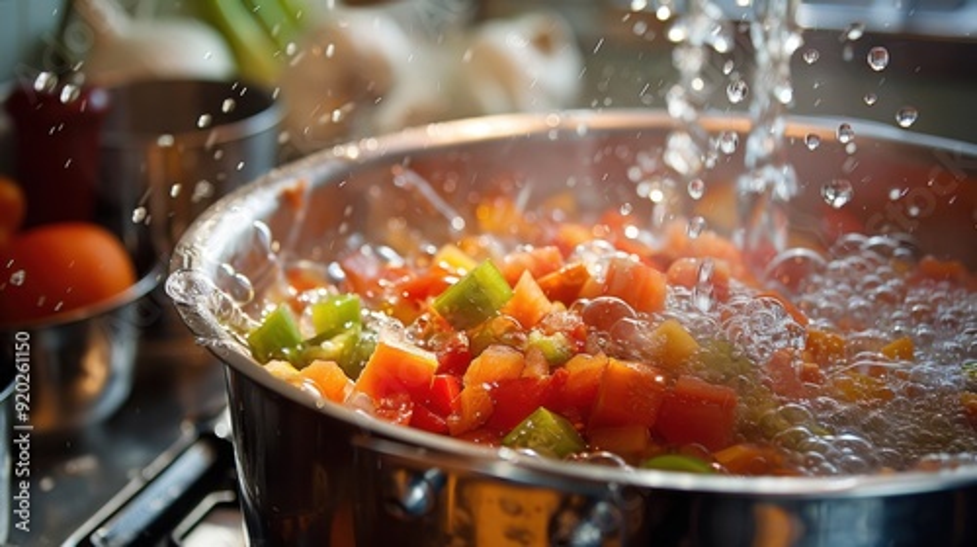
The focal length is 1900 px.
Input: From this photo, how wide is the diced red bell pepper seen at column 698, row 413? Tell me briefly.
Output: Edge to edge, the diced red bell pepper seen at column 698, row 413 spans 1.7cm.
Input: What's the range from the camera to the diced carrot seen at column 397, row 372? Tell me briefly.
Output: Measured from the camera, the diced carrot seen at column 397, row 372 is 45.0cm away.
